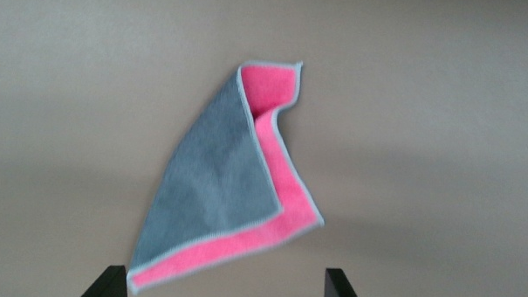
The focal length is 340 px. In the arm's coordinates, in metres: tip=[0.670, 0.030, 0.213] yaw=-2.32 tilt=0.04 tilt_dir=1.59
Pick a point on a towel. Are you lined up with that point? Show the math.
Towel: at (222, 182)
Going straight down, the gripper lands at: (244, 181)
Error right in the image: about -0.023 m
Error up in the image: about 0.000 m
Image right, in the arm's axes = (cos(yaw), sin(yaw)) = (cos(-2.32), sin(-2.32)) = (-0.681, -0.732)
Image up, in the arm's axes = (-sin(yaw), cos(yaw)) = (0.732, -0.681)
Move = error right * image right + error up * image up = -0.023 * (-0.681, -0.732) + 0.000 * (0.732, -0.681) = (0.016, 0.017) m
Goal = tip + move = (0.670, 0.030) + (0.016, 0.017) = (0.686, 0.047) m
Distance to move = sqrt(0.016^2 + 0.017^2) = 0.023 m
Lined up (within 0.02 m)? 0.023 >= 0.02, so no
